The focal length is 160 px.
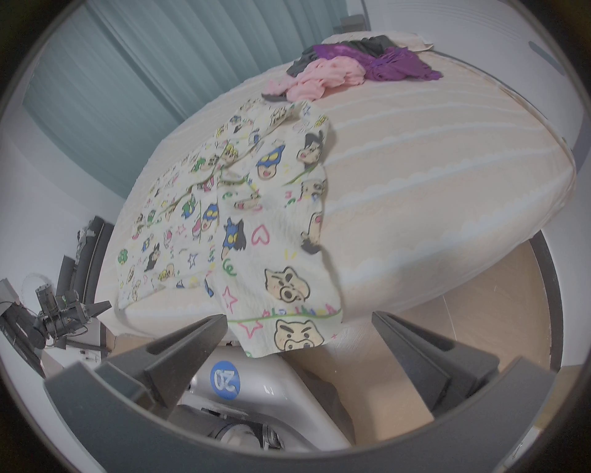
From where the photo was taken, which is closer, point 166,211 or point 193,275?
point 193,275

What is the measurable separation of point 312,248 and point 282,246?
0.03 metres

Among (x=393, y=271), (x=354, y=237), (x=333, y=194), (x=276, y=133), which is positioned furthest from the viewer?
(x=276, y=133)

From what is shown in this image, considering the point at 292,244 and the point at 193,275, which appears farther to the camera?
the point at 193,275

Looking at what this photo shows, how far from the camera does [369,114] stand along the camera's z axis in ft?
0.73

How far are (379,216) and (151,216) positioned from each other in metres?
0.51

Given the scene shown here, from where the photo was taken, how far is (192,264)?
0.671ft

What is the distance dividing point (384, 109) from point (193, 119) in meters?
1.16

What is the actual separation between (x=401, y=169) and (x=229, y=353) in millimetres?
503

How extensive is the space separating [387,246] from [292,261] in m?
0.09

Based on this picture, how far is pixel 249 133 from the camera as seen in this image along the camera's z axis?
1.006ft

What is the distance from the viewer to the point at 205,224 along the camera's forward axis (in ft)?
0.76

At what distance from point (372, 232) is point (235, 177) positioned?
0.728 ft

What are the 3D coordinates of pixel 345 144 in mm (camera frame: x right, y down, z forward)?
(73, -135, 207)

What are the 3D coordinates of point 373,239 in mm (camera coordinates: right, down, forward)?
(75, 2, 143)

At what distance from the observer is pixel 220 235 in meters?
0.20

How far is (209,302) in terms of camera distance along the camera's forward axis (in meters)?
0.18

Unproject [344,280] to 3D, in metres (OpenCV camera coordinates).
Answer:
(0.045, 0.040, 0.139)

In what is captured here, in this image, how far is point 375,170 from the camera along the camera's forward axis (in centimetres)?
17.1

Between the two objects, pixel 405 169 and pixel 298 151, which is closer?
pixel 405 169

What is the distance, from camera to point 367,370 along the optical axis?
0.39 m

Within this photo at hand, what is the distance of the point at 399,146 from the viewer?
173 mm

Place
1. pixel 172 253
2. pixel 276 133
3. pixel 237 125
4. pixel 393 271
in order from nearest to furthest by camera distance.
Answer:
pixel 393 271
pixel 172 253
pixel 276 133
pixel 237 125
